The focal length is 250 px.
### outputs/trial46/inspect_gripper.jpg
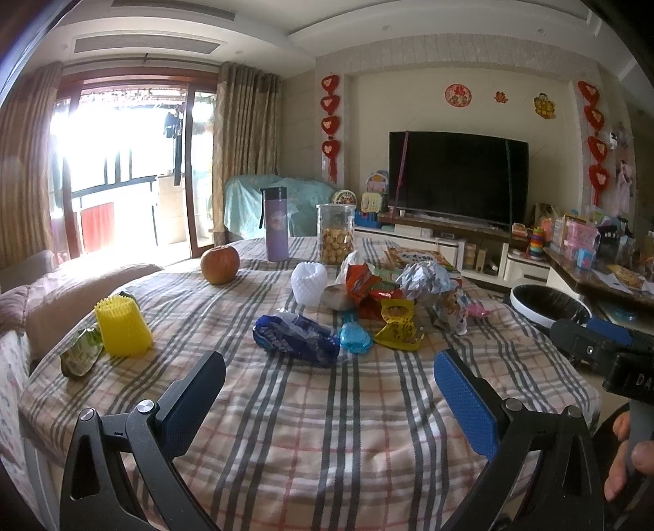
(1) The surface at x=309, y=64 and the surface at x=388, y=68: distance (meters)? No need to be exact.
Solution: About 1.0 metres.
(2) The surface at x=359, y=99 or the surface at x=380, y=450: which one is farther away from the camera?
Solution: It would be the surface at x=359, y=99.
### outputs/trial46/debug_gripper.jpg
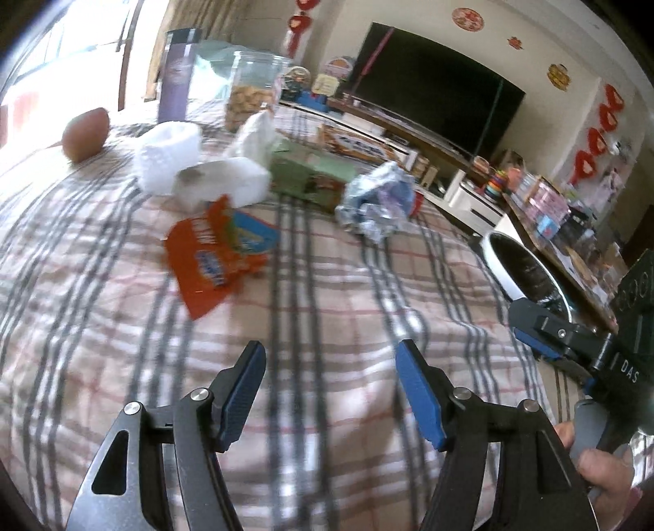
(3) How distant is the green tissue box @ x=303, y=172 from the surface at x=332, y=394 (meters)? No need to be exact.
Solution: Somewhere around 0.2 metres.
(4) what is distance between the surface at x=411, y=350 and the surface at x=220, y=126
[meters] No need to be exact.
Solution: That's roughly 0.5 metres.
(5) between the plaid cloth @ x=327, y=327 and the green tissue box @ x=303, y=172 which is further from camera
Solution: It's the green tissue box.
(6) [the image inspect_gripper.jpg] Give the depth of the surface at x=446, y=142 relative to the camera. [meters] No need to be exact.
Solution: Approximately 1.7 metres.
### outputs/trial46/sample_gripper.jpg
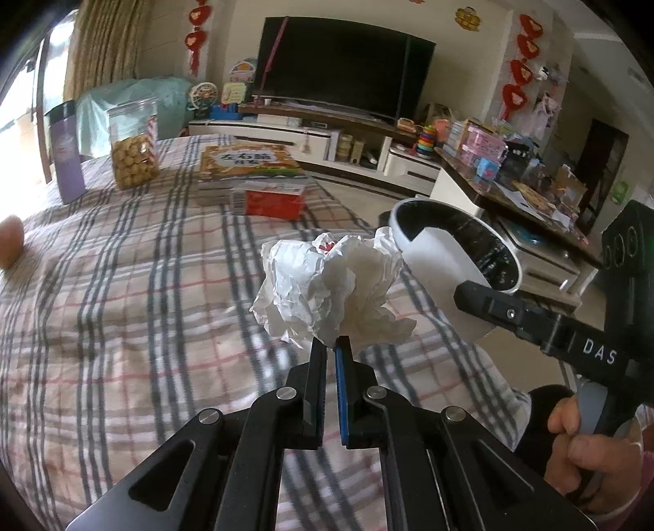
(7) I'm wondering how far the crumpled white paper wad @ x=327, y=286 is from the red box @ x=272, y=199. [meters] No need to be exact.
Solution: approx 0.2 metres
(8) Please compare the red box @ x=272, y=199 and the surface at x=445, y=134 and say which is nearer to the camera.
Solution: That's the red box @ x=272, y=199.
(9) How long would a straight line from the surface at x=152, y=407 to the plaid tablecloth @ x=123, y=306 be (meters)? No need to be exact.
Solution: roughly 0.1 metres
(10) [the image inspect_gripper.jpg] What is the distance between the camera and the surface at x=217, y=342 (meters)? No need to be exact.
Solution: It's about 0.3 metres away.
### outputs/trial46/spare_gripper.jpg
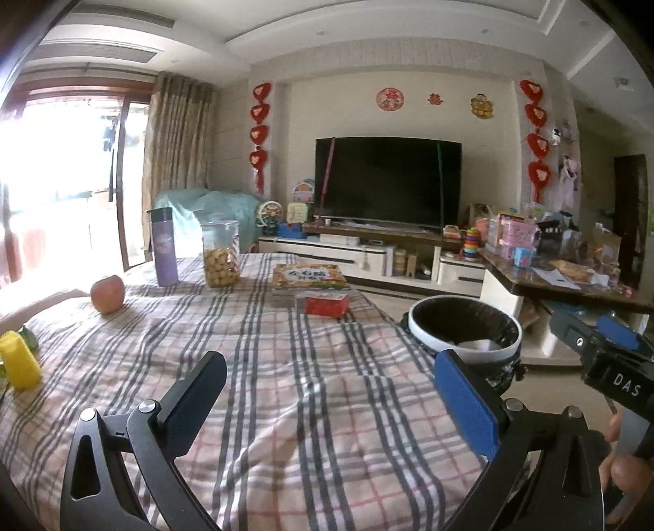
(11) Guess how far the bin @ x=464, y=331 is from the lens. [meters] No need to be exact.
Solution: About 0.4 metres.
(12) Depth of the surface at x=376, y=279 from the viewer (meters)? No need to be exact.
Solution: About 1.9 metres from the camera.
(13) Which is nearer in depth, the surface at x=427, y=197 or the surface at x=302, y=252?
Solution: Should be the surface at x=427, y=197.
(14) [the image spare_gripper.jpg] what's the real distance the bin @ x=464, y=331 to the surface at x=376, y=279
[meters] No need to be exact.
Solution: approx 1.5 metres
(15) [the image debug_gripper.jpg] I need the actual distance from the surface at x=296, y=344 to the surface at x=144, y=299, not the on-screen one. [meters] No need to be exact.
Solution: The distance is about 0.1 metres.
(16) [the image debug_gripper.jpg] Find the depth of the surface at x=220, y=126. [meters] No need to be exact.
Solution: 0.4 metres from the camera.
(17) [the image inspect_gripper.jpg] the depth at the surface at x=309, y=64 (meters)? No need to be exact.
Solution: Roughly 2.1 metres.
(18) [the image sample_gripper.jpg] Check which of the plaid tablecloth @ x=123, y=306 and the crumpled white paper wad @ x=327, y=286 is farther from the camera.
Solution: Looks like the plaid tablecloth.
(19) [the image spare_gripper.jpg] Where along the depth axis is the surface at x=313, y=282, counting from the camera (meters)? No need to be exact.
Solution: About 0.5 metres.
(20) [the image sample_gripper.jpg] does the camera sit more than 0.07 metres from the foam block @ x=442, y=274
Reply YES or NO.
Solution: YES
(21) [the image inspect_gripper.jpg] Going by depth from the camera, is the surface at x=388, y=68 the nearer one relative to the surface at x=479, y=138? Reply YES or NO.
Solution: NO
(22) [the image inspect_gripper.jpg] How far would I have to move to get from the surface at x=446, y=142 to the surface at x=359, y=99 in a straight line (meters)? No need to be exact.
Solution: Approximately 1.1 metres.
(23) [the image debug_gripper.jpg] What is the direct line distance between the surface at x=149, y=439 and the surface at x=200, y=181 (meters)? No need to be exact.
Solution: ~0.2 metres
